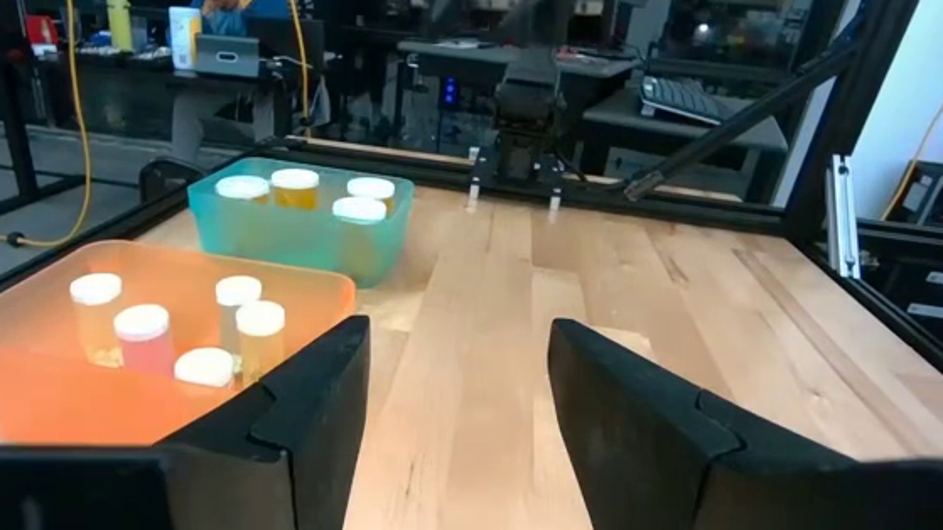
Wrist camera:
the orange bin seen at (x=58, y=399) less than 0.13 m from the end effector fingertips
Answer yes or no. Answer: no
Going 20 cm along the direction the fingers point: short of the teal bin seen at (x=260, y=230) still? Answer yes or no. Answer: yes
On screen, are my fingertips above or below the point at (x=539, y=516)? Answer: The fingertips appear above the point at (x=539, y=516) in the photo.
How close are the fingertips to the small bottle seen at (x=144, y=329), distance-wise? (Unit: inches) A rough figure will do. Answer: 9 in in a straight line.
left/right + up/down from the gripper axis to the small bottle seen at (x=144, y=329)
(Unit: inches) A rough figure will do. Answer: Move the gripper 6 in to the left and 3 in down.
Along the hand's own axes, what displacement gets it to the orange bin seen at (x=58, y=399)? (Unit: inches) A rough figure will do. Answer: In the end effector's own frame, reaching the orange bin seen at (x=58, y=399) takes a move of 7 in to the left, 4 in down and 5 in forward.
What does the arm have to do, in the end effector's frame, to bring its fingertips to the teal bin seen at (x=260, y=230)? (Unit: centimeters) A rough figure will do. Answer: Using the gripper's own axes, the move from the fingertips to the teal bin seen at (x=260, y=230) is 14 cm to the left, 9 cm down and 35 cm forward.
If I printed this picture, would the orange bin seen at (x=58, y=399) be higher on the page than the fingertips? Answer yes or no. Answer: No.
